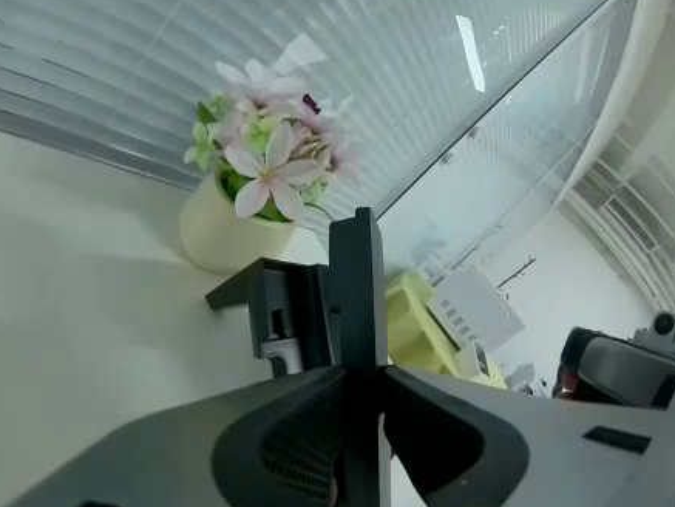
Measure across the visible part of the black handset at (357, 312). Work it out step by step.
Real size ~ 7.3 cm
Endpoints: (354, 215), (360, 371)
Size in the image = sqrt((360 - 354)**2 + (371 - 215)**2) = 156 px
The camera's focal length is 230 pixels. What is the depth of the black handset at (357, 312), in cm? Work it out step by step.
Depth = focal length * real size / size in the image = 230 * 7.3 / 156 = 10.8 cm
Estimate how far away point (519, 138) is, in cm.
67.5
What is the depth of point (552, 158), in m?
1.076
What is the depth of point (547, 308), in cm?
267.9
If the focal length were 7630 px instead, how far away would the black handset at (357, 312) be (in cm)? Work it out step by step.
Depth = focal length * real size / size in the image = 7630 * 7.3 / 156 = 357.0 cm
